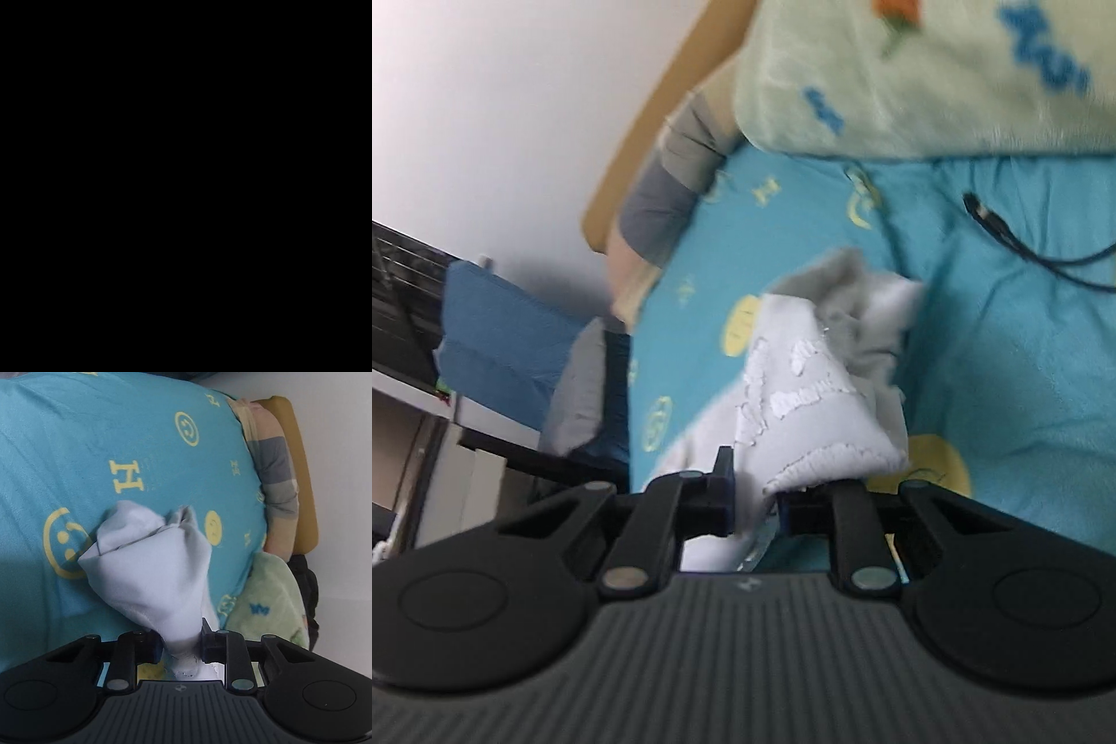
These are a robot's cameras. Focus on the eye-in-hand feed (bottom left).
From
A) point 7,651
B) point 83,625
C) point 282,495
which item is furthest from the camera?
point 282,495

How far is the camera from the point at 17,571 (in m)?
0.138

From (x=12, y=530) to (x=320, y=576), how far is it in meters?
1.430

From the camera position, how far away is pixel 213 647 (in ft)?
0.316

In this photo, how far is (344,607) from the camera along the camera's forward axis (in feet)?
3.367

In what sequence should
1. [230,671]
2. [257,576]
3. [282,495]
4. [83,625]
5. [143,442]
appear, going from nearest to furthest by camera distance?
[230,671], [83,625], [143,442], [257,576], [282,495]

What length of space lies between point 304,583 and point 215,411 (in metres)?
0.669

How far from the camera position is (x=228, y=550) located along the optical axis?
0.471 meters

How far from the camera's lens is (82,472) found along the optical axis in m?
0.189

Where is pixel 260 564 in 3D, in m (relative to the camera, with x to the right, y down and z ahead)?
(0.200, 0.015, 0.546)

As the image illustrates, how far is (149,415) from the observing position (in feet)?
0.866

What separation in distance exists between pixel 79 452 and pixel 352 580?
4.751ft

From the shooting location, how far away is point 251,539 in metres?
0.607

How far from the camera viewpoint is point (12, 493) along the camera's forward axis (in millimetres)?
131

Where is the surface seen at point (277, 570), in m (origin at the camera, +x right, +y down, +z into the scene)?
(0.239, 0.029, 0.523)

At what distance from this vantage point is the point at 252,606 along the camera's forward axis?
1.616 feet

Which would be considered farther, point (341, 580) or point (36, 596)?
point (341, 580)

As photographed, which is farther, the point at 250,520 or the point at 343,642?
the point at 343,642

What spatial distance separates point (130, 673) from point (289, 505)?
77.7cm

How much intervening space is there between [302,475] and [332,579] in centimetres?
68.9

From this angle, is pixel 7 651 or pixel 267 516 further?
pixel 267 516

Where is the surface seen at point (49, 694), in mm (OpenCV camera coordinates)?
(-41, 40, 44)

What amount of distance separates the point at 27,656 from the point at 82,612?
0.251 ft
